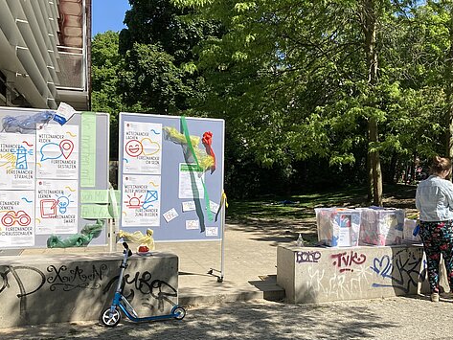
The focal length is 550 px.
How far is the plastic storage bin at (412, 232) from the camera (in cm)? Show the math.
Edge pixels: (411, 218), (411, 243)
True size ≈ 35.0 cm
Apparent size = 243 − 218 = 25 px
Distance = focal length × true size ÷ apparent size = 550 × 35.0 ÷ 25 = 770.0 cm
